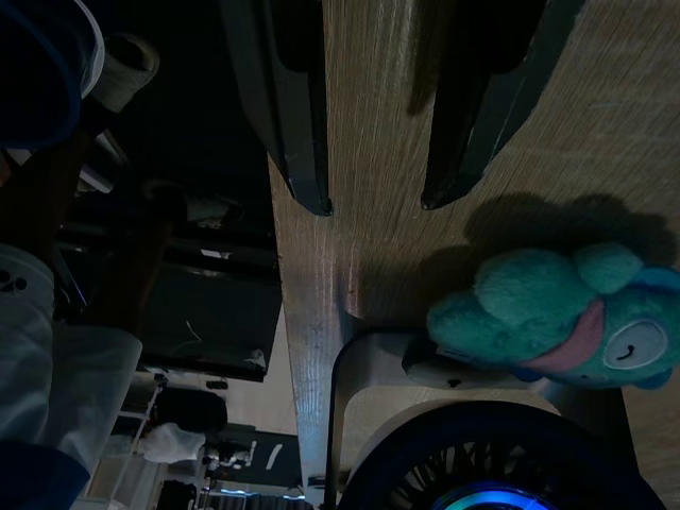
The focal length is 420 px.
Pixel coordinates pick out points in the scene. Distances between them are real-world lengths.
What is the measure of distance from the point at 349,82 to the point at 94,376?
771 mm

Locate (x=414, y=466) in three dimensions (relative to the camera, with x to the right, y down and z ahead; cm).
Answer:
(3.1, 8.5, 17.1)

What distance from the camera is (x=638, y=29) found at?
0.362 feet

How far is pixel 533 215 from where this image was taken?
0.165 metres

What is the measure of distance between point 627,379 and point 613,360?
0.019 meters

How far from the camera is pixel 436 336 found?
190 millimetres

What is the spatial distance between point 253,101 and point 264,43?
0.033 feet

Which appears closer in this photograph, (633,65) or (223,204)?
(633,65)

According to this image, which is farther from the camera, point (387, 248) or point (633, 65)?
point (387, 248)

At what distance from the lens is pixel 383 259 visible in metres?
0.194

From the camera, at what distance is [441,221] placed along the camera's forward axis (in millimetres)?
171

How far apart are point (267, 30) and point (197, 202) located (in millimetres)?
1114

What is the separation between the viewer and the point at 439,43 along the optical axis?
0.113 metres

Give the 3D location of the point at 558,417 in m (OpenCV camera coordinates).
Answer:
(0.094, 0.067, 0.179)

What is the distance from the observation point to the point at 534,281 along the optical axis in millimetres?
154

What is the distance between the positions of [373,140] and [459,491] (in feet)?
0.462

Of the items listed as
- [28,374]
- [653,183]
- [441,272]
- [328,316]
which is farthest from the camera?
[28,374]

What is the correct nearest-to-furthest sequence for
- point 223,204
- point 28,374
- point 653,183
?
point 653,183 → point 28,374 → point 223,204

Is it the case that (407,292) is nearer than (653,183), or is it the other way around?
(653,183)

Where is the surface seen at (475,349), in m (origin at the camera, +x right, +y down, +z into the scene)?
(0.061, 0.040, 0.187)

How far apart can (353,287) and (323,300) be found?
0.066ft

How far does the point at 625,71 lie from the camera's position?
0.391 feet

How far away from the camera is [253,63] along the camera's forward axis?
0.061 m
